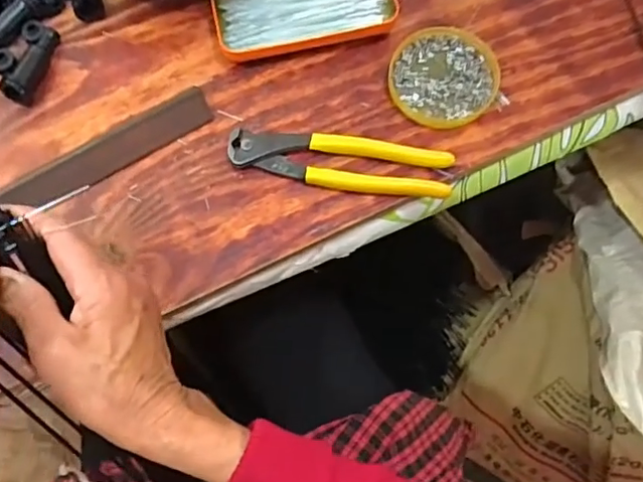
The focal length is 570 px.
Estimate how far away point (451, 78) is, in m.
0.451
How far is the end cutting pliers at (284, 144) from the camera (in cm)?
43.0
